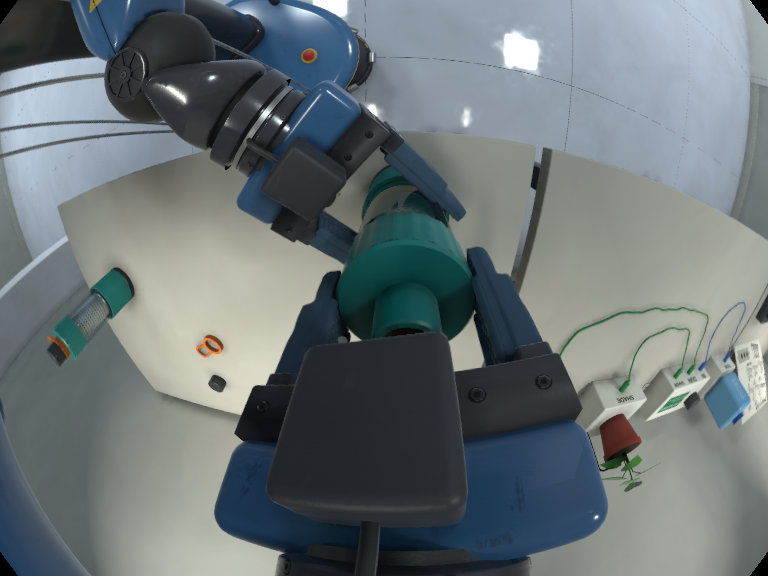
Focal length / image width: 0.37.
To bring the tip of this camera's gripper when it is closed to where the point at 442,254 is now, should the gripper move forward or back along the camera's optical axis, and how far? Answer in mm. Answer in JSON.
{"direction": "back", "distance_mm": 41}

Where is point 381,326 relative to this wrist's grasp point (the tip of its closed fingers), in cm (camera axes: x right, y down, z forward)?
(-1.4, 1.9, -5.1)

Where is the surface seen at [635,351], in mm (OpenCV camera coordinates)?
(538, 136, 419)

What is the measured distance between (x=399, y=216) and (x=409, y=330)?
5.8 centimetres

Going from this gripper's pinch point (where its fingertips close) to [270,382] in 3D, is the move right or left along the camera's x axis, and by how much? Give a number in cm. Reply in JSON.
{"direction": "left", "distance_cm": 5.4}

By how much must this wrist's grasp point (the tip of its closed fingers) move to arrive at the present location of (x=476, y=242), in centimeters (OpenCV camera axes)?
(9.8, -5.0, 16.2)

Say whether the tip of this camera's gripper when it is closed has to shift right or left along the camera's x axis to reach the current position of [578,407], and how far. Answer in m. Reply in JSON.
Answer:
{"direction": "right", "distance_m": 0.033}

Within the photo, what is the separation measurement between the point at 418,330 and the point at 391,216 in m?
0.060

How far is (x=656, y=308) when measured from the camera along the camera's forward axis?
1.143ft

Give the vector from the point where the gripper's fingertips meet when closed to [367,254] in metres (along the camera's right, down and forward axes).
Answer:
(-0.020, -0.010, -0.038)

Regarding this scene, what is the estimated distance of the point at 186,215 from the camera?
0.315 m

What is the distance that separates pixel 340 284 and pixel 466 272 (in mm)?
58

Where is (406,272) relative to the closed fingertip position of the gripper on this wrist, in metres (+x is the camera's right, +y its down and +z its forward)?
(-0.003, -0.002, -0.035)

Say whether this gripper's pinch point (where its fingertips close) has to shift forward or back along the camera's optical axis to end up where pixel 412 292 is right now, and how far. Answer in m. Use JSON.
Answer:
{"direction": "back", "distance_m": 0.039}

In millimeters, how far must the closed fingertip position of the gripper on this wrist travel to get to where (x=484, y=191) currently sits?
189

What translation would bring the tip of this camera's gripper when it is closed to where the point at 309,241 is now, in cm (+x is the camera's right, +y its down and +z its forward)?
(-6.5, -2.8, 3.4)

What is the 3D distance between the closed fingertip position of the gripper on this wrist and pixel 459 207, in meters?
0.075

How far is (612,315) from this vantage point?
0.367 metres

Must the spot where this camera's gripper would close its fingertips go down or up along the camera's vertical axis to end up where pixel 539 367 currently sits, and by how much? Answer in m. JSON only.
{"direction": "down", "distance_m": 0.026}

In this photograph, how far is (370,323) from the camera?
5.57 inches
